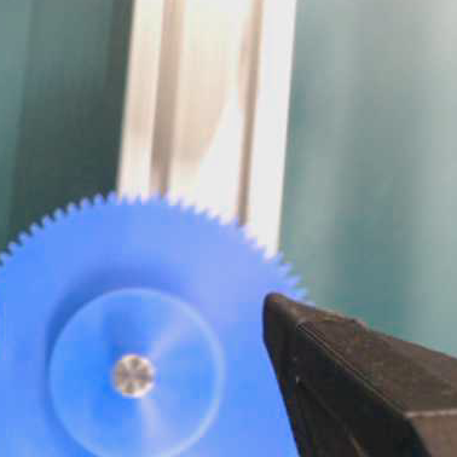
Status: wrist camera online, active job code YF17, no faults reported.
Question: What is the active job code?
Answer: YF17

Question: The shaft at (x=133, y=375): how wide? A rough figure will do.
Answer: 1 cm

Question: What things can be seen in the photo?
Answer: A blue toothed wheel with a round metal center, a shiny metal strip, and a dark gripper finger are in view.

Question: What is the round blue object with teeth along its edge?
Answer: A gear

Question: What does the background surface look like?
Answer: A plain teal-green surface

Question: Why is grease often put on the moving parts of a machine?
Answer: Grease reduces friction and wear between parts that rub together.

